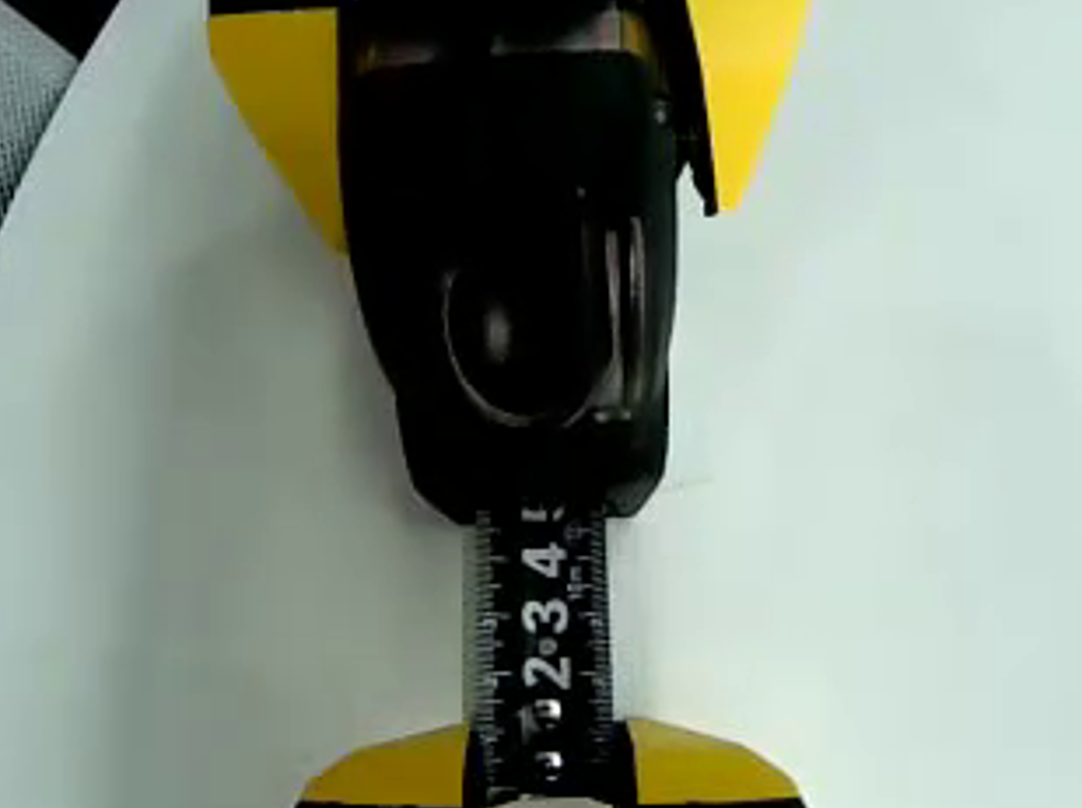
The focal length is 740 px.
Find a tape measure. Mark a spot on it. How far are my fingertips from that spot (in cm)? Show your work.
Where the fingertips would meet: pixel (579, 721), depth ~ 12.5 cm
Tape measure: pixel (541, 697), depth ~ 11.2 cm
Forward = object depth - fingertip depth = 11.2 - 12.5 = -1.3 cm
Right of the fingertips ~ -0.7 cm
Down from the fingertips ~ -1.1 cm
Distance = sqrt(forward**2 + right**2 + down**2) = sqrt((-1.3)**2 + (-0.7)**2 + (-1.1)**2) = 1.8 cm
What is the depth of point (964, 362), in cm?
15.2
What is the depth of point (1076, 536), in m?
0.133
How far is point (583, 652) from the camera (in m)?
0.115
